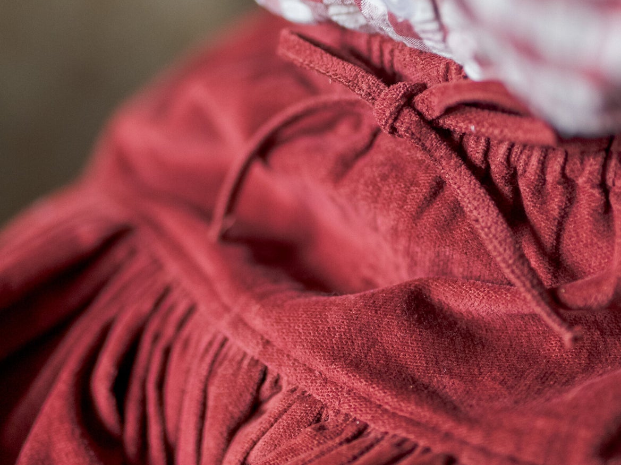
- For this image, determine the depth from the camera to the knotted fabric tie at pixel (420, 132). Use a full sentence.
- In camera coordinates, the knotted fabric tie at pixel (420, 132) has a depth of 0.323 m.
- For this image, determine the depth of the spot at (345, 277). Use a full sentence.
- In camera coordinates, the spot at (345, 277) has a depth of 0.365 m.
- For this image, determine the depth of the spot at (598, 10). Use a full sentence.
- In camera coordinates, the spot at (598, 10) has a depth of 0.244 m.
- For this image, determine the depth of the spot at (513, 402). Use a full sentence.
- In camera coordinates, the spot at (513, 402) has a depth of 0.305 m.
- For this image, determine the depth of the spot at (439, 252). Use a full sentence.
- In camera coordinates, the spot at (439, 252) has a depth of 0.327 m.
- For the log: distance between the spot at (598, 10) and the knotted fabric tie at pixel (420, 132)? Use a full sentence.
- Measured in 3D, the distance from the spot at (598, 10) to the knotted fabric tie at pixel (420, 132) is 0.089 m.
